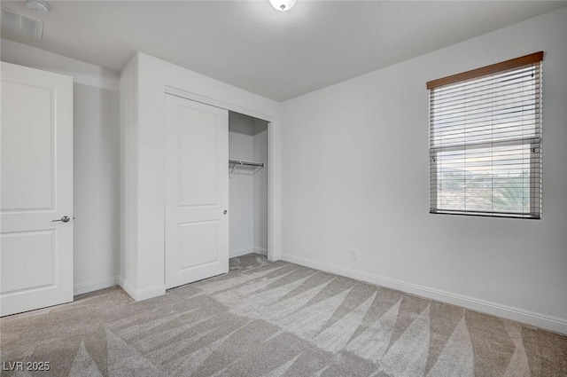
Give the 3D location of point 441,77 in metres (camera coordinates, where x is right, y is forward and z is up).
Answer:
(1.68, 2.77, 1.18)

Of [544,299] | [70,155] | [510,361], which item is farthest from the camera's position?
[70,155]

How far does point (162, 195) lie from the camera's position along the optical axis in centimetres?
298

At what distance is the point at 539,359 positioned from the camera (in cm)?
182

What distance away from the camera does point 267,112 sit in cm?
420

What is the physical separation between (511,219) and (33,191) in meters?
4.52

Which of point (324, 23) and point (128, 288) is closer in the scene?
point (324, 23)

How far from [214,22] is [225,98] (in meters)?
1.33

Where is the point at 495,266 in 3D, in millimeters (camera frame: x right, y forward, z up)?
(1995, 2449, -733)

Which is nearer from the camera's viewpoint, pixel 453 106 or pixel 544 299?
pixel 544 299

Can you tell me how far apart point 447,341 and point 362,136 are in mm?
2335

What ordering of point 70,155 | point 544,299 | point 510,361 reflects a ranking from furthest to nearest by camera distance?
point 70,155 → point 544,299 → point 510,361

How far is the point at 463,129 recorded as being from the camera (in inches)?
105

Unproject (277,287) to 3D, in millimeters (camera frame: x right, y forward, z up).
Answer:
(-69, 3125, -1190)

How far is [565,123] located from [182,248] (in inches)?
155

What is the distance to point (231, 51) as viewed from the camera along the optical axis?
2.80 meters

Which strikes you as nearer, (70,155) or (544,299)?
(544,299)

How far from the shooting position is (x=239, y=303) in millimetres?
2689

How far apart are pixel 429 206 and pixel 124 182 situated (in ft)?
11.6

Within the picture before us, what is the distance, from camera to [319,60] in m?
3.01

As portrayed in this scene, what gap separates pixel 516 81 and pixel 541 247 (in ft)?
4.89

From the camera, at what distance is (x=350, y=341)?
2029 millimetres

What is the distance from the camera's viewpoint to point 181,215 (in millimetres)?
3207
